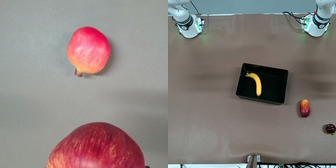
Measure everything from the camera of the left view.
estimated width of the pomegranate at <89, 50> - 8 cm.
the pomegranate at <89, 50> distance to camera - 30 cm.
